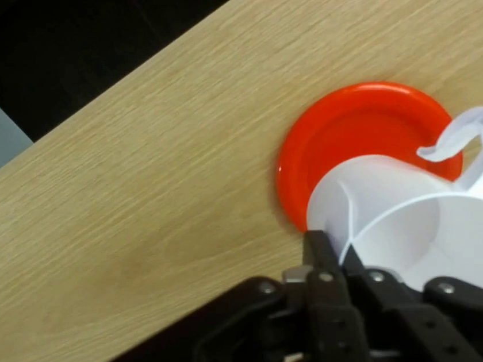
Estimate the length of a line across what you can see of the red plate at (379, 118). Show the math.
Physical size ≈ 13.0 cm
Opposite edges: (276, 175), (449, 116)
Apparent size = √((449 − 276)² + (175 − 116)²) = 183 px
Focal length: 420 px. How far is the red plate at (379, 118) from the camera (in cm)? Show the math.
Distance = focal length × physical size / apparent size = 420 × 13.0 / 183 = 29.8 cm
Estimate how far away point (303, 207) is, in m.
0.34
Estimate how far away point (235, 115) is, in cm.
31.6
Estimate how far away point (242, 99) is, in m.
0.31
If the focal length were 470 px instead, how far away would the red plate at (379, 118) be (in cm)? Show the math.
Distance = focal length × physical size / apparent size = 470 × 13.0 / 183 = 33.4 cm
